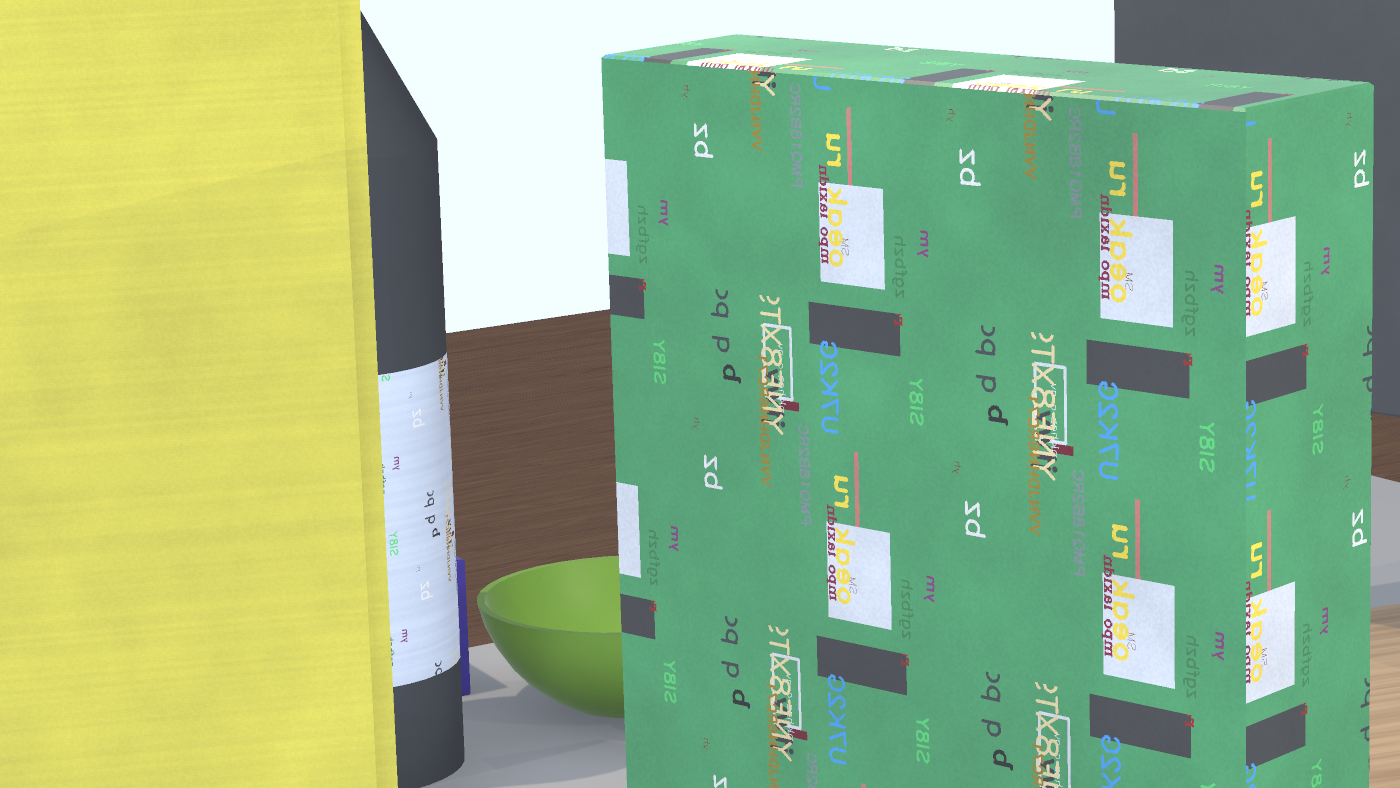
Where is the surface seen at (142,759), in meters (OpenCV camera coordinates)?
(-0.150, 0.098, 1.030)

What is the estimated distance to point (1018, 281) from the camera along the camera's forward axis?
87.0cm

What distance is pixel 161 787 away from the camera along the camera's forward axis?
1033 millimetres

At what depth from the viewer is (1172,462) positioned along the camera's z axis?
0.850 meters

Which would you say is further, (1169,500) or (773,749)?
(773,749)

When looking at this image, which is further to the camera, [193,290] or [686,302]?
[193,290]

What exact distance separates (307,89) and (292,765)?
18.4cm

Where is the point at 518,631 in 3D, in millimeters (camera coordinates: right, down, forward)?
(-68, 90, 1444)

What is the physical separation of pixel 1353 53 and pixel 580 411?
13.812 feet

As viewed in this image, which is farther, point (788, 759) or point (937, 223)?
point (788, 759)

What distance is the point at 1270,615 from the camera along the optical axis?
85.0cm

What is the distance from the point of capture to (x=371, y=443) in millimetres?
1029

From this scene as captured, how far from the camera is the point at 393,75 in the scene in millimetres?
1368

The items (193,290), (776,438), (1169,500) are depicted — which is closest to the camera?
(1169,500)

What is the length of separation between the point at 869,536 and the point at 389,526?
48.1 centimetres

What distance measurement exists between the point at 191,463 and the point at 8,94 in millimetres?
109

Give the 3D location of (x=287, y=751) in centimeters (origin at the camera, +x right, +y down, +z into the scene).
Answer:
(-11.2, 9.7, 103.8)

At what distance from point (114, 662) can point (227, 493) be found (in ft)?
0.179

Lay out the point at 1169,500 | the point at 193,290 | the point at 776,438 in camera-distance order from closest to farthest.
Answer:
the point at 1169,500 → the point at 776,438 → the point at 193,290

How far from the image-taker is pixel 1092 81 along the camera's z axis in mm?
871

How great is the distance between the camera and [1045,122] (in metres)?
0.857

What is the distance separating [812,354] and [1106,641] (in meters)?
0.104

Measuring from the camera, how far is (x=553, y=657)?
4.722ft
